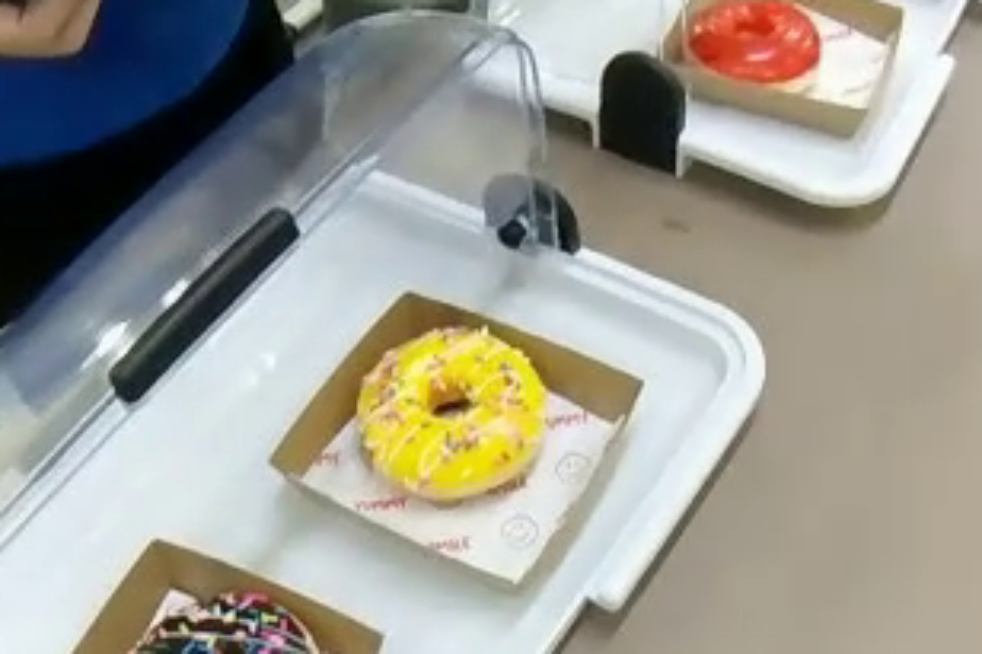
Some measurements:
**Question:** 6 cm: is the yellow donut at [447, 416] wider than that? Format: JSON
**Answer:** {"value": true}

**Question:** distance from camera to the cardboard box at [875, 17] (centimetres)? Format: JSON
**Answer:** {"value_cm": 70.0}

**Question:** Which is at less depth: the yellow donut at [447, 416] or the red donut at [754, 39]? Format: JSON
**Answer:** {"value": "yellow donut"}

